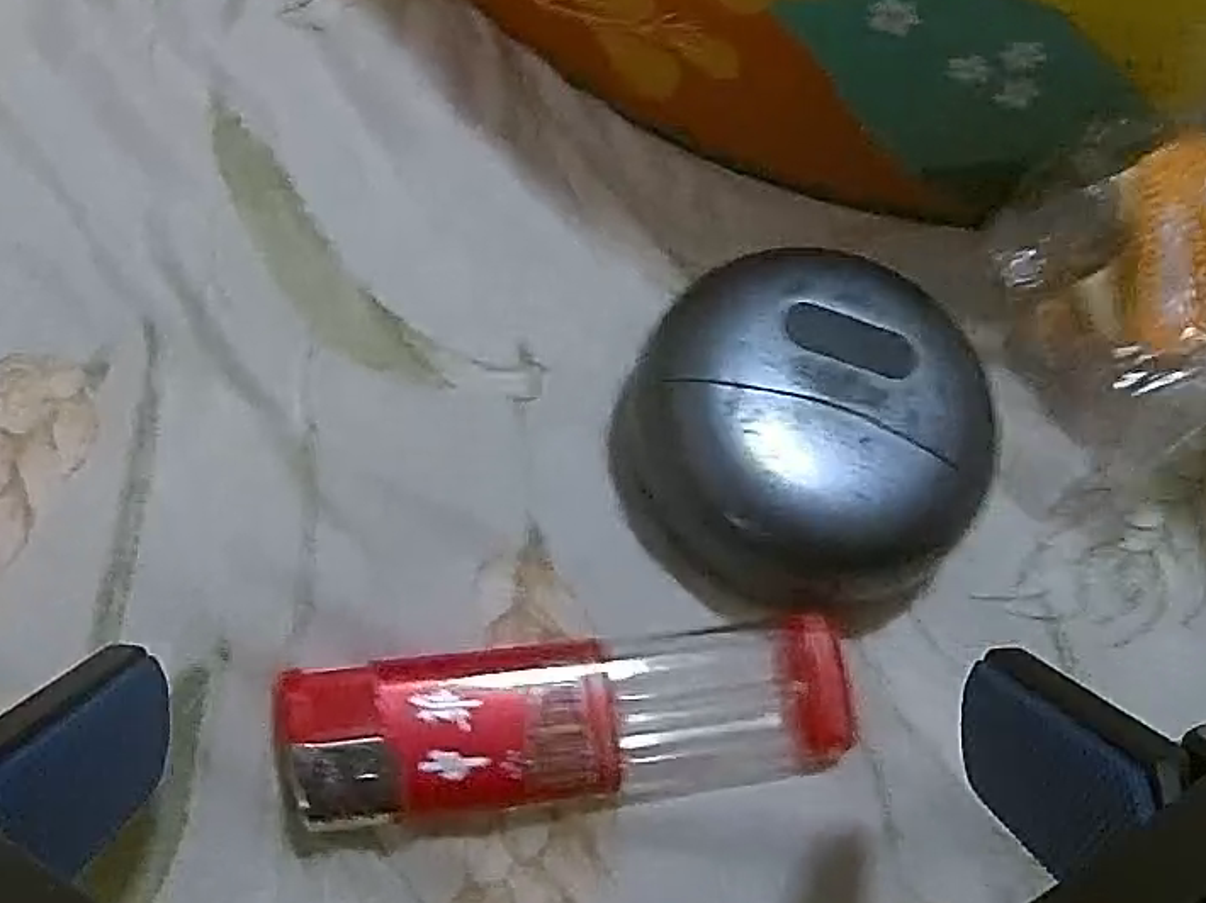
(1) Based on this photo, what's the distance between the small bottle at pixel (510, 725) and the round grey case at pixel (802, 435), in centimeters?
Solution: 6.6
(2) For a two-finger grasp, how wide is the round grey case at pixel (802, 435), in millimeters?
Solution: 63
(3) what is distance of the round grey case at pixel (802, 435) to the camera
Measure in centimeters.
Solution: 20.4
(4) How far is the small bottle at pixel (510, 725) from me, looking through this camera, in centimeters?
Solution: 18.1
